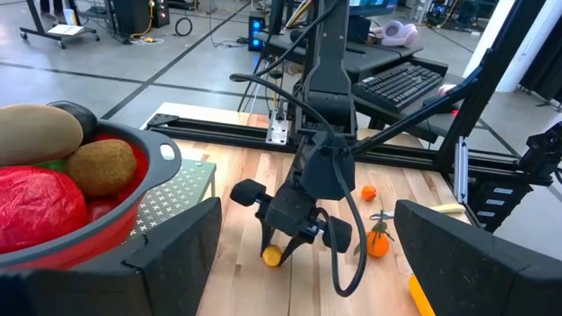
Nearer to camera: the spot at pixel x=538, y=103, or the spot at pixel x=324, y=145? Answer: The spot at pixel x=324, y=145
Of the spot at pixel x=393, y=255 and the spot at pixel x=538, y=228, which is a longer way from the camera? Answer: The spot at pixel x=538, y=228
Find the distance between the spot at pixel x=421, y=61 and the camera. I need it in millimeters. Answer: 1102 mm
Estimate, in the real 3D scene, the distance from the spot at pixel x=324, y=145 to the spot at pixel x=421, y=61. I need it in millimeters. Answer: 991 mm
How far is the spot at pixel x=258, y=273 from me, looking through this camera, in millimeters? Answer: 428 mm
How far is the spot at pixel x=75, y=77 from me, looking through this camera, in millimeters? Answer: 2745 mm
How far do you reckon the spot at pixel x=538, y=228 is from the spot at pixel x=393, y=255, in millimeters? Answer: 1970 mm
